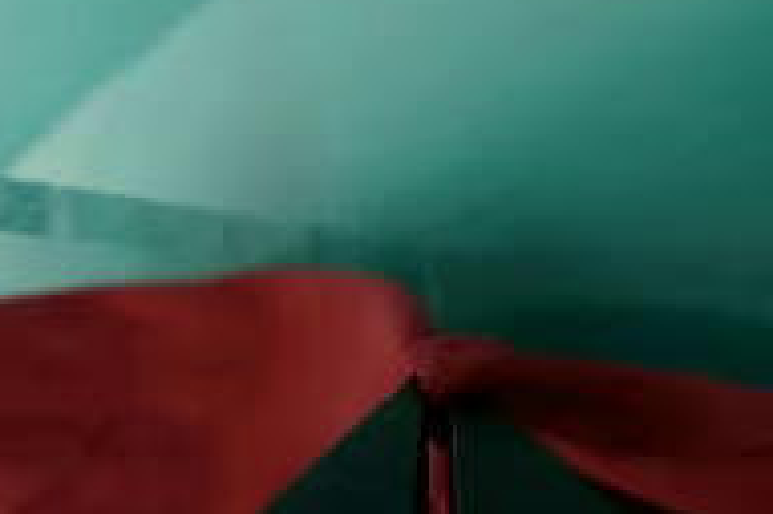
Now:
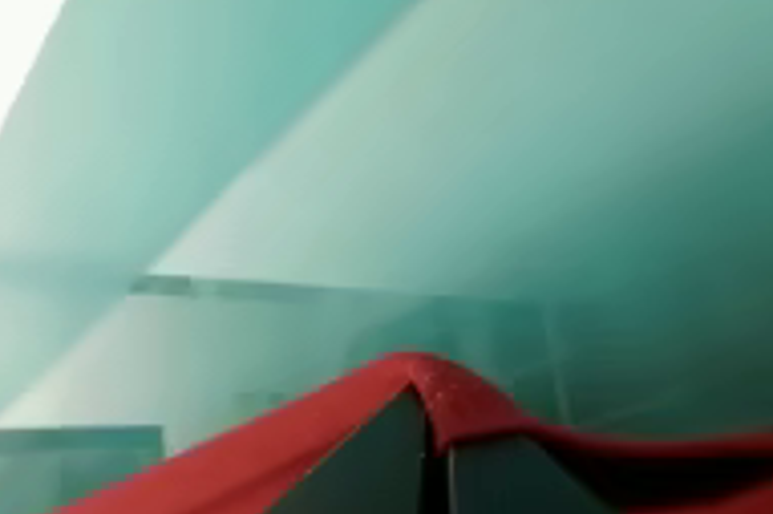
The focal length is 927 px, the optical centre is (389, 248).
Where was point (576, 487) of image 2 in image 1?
on the gripper
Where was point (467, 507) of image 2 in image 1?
on the gripper
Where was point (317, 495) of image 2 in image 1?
on the gripper
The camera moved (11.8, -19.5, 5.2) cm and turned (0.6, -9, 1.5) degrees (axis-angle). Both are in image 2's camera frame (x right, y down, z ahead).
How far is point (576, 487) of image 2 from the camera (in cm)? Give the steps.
Match in image 1: it moves with the camera, so can't triangulate
Depth ~ 14.0 cm
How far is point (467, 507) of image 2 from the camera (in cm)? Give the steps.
Match in image 1: it moves with the camera, so can't triangulate
Depth ~ 13.4 cm
